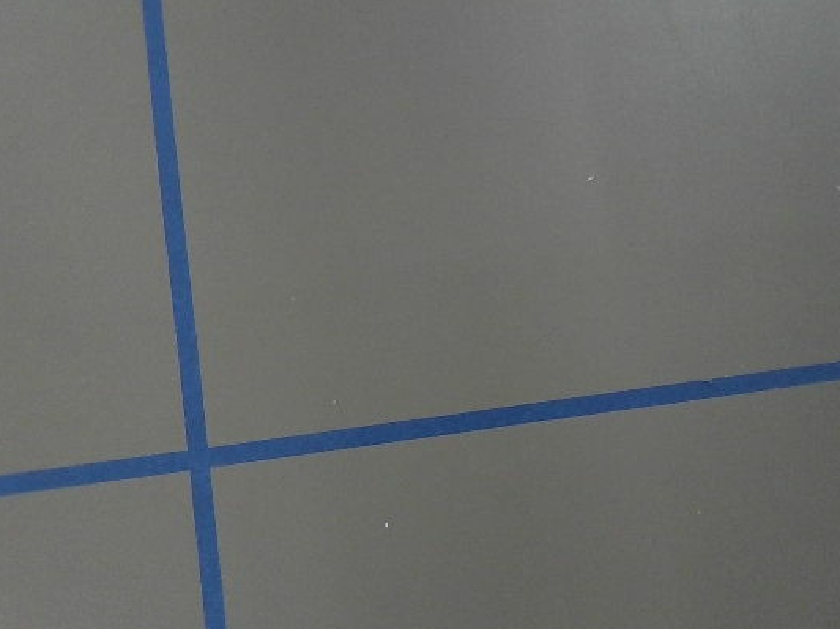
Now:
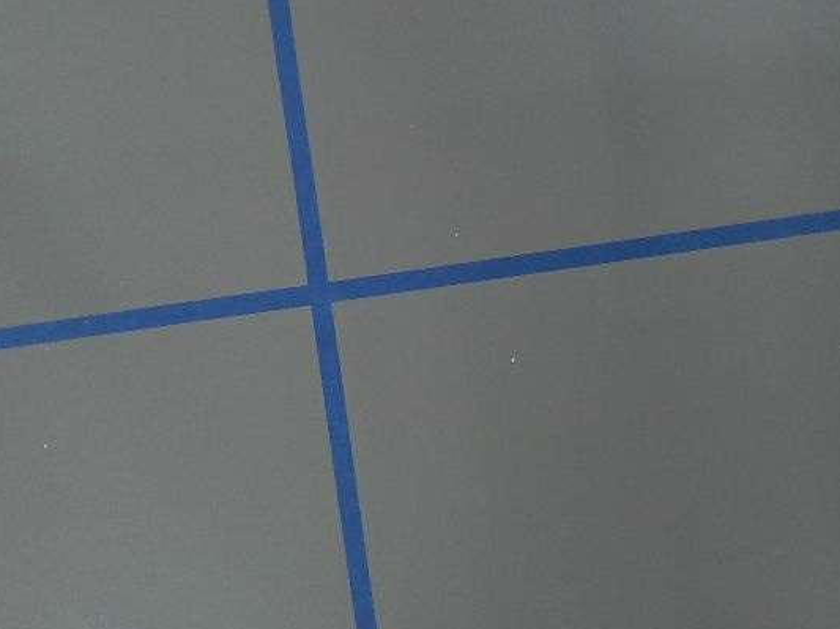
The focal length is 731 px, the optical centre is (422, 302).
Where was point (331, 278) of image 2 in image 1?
[211, 443]
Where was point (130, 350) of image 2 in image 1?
[5, 515]
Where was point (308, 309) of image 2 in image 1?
[186, 475]
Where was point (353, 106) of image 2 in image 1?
[238, 278]
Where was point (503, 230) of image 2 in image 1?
[379, 398]
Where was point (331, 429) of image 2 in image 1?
[205, 595]
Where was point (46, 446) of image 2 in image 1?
out of view
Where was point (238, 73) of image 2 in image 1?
[128, 245]
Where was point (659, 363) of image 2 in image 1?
[527, 527]
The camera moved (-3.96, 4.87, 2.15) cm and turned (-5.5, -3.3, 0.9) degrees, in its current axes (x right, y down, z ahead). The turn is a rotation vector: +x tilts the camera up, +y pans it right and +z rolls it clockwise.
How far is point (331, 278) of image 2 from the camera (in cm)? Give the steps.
Same point in image 1: (211, 443)
Lens distortion: small
Corrected for the turn = (211, 443) rotated by (5.5, 3.3, -0.9) degrees = (260, 373)
Shift in y = 373 - 278 = 95 px
Pixels from centre = 373 - 302 = 71 px
Depth = (focal length * move down - pixels from centre * move ahead) / shift = (731 * 4.87 - 71 * 2.15) / 95 = (3559.97 - 152.65) / 95 = 3407.32 / 95 = 35.9 cm
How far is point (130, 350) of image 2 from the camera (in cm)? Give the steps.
Same point in image 1: (5, 515)
Lens distortion: small
Corrected for the turn = (5, 515) rotated by (5.5, 3.3, -0.9) degrees = (70, 441)
Shift in y = 441 - 350 = 91 px
Pixels from centre = 441 - 302 = 139 px
Depth = (focal length * move down - pixels from centre * move ahead) / shift = (731 * 4.87 - 139 * 2.15) / 91 = (3559.97 - 298.85) / 91 = 3261.12 / 91 = 35.8 cm
